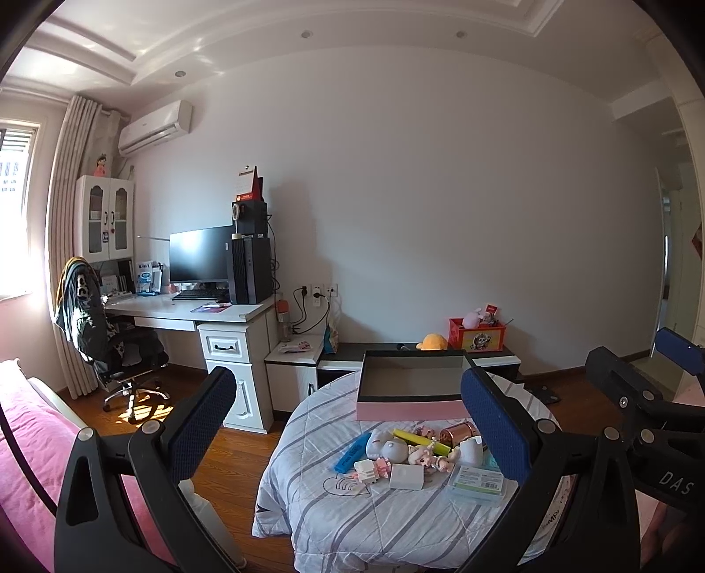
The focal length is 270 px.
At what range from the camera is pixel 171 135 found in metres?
1.633

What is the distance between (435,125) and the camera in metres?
1.517

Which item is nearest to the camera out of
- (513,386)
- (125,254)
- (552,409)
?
(513,386)

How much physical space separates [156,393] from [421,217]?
2273 millimetres

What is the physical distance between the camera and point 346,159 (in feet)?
5.289

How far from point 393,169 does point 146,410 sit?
2.369m

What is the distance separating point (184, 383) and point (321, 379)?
125.0 centimetres

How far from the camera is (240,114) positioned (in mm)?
1618

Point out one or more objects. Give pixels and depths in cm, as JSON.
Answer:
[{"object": "round table", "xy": [335, 520], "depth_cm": 26.5}]

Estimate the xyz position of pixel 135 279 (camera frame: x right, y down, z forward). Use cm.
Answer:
(-185.9, -9.0, 187.1)

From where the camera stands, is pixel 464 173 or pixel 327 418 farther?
pixel 464 173

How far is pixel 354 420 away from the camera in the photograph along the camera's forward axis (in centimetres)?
50.2

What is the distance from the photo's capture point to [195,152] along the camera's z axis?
5.554ft

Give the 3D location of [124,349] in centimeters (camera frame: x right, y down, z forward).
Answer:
(-146.5, 39.7, 132.1)

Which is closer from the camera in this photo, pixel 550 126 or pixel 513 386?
pixel 513 386

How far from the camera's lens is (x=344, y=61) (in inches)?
58.59

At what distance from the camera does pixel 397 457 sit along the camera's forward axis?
0.361 metres

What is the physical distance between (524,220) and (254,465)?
2237 mm
